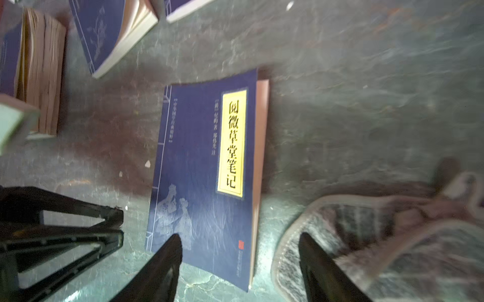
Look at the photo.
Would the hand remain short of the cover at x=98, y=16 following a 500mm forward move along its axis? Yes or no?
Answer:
no
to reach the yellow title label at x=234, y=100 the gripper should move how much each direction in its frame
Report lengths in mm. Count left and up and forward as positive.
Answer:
(6, 53, 108)
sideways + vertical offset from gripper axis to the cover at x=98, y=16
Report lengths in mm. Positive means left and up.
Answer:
(221, 143)
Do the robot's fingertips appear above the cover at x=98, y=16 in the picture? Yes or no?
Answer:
no
